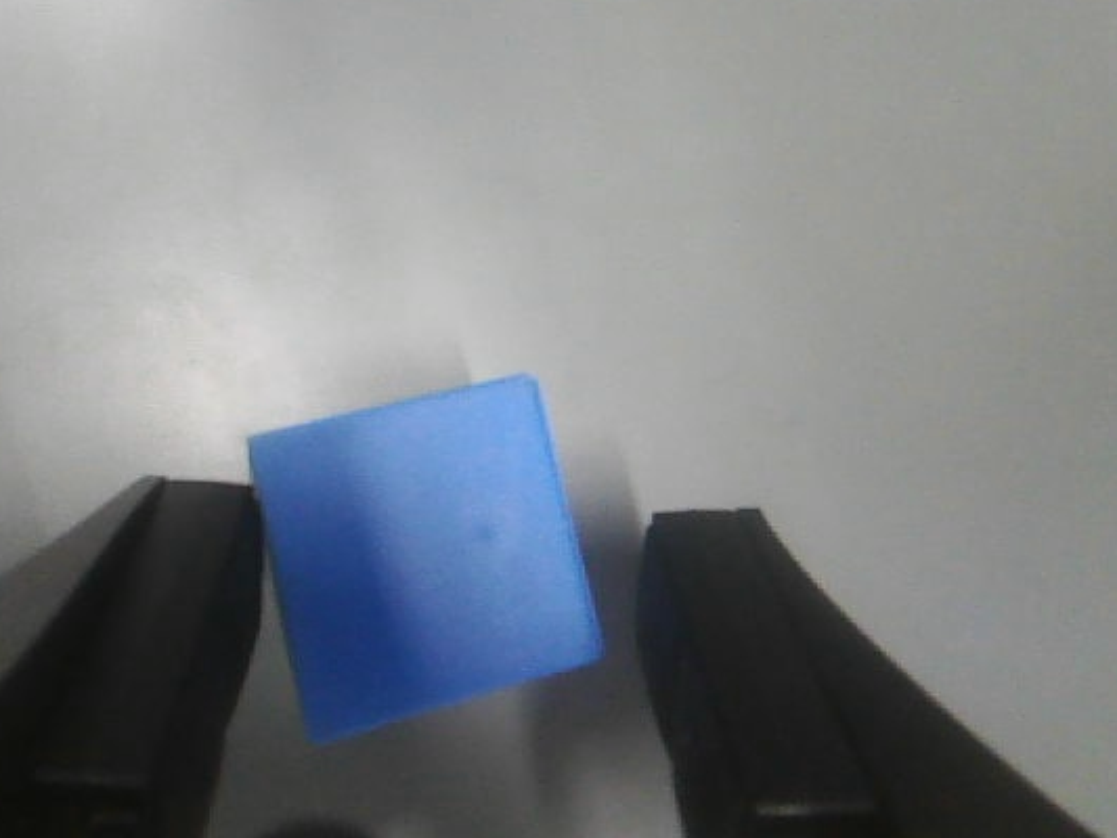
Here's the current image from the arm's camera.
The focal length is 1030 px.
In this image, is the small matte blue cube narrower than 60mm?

yes

